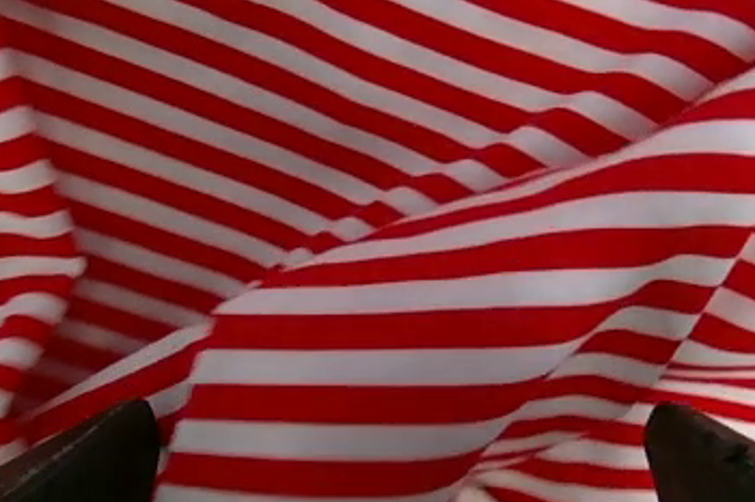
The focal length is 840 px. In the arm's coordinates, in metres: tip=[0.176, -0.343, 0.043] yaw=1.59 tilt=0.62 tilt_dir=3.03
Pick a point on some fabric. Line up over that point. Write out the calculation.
Fabric: pixel (413, 141)
Spot straight below the gripper: (408, 431)
Error right in the picture ≈ 0.002 m
Error up in the picture ≈ 0.049 m
Picture right, in the arm's axes = (cos(yaw), sin(yaw)) = (cos(1.59), sin(1.59)) = (-0.019, 1.000)
Picture up, in the arm's axes = (-sin(yaw), cos(yaw)) = (-1.000, -0.019)
Move = error right × picture right + error up × picture up = 0.002 × (-0.019, 1.000) + 0.049 × (-1.000, -0.019) = (-0.049, 0.001) m
Target = tip + move = (0.176, -0.343) + (-0.049, 0.001) = (0.127, -0.342) m
Length of the move = √((-0.049)² + 0.001²) = 0.049 m
Already lined up (within 0.02 m)? 0.049 ≥ 0.02, so no
